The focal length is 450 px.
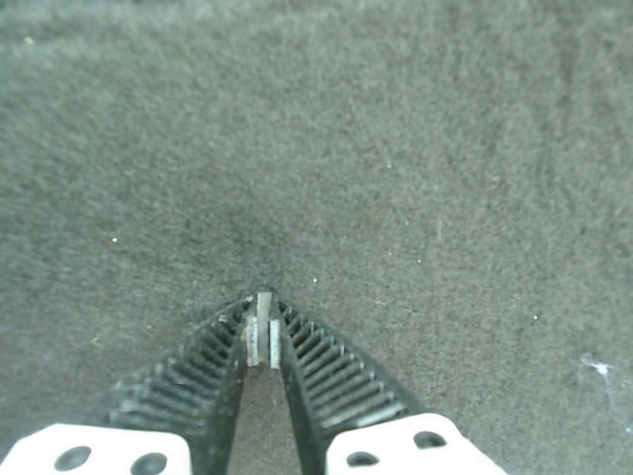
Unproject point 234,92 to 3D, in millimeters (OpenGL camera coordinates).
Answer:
(-24, 42, -132)

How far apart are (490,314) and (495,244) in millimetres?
25

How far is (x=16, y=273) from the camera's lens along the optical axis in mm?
134

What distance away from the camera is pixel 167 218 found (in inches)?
5.39

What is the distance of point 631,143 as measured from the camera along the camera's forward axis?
0.494 feet

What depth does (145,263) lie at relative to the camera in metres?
0.14

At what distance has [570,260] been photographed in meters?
0.16

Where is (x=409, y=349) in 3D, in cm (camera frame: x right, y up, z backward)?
(3.3, -4.1, -15.8)

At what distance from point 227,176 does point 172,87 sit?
3.0cm

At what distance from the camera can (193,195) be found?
13.7 cm

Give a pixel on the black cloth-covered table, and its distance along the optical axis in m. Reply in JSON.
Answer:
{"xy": [445, 149], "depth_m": 0.146}

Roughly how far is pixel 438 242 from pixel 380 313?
31 mm

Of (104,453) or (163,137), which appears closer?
(104,453)

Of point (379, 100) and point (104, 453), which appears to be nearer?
point (104, 453)

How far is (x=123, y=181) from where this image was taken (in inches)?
5.24

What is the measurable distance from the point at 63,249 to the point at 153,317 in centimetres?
3.3

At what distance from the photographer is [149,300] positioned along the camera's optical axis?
141 mm
